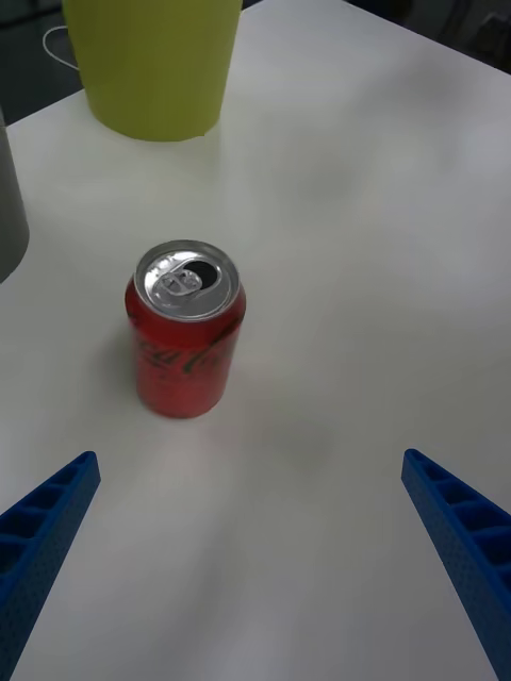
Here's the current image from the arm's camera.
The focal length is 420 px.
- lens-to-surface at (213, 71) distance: 44.7 cm
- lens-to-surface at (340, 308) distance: 39.1 cm
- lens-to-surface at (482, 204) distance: 52.6 cm
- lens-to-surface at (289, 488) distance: 29.2 cm
